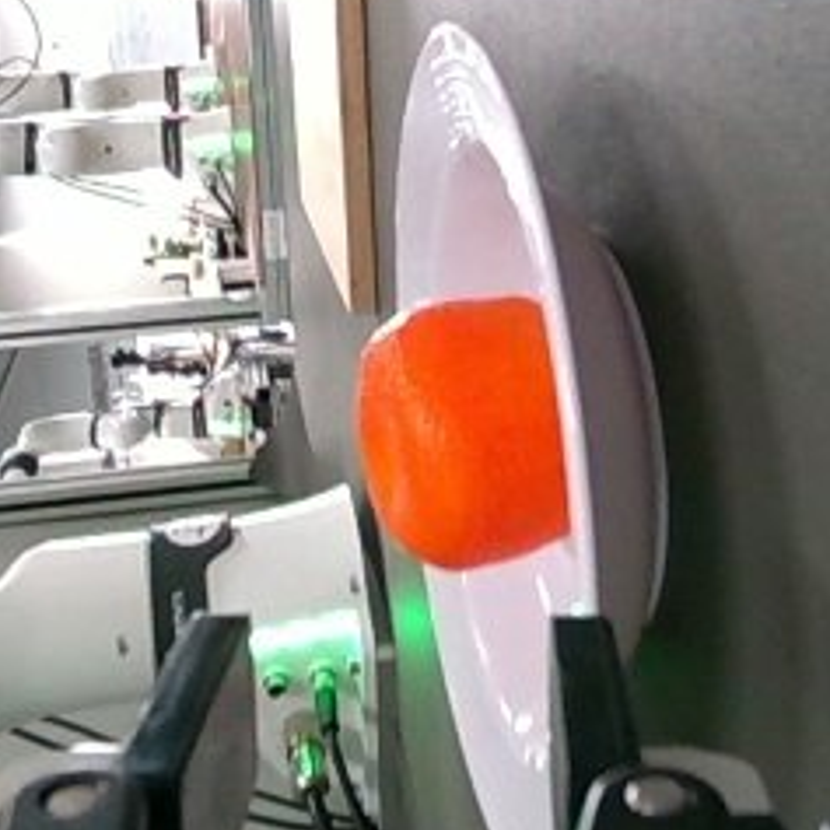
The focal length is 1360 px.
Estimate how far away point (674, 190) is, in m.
0.29
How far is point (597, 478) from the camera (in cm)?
26.0
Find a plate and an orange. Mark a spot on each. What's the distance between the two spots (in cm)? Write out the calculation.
Plate: at (488, 229), depth ≈ 39.5 cm
Orange: at (457, 376), depth ≈ 31.6 cm
Gap in the image plane ≈ 3.6 cm
Depth gap = 39.5 - 31.6 = 7.9 cm
Total distance = sqrt(gap in the image plane^2 + depth gap^2) = sqrt(3.6^2 + 7.9^2) = 8.7 cm
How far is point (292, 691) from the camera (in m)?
0.87
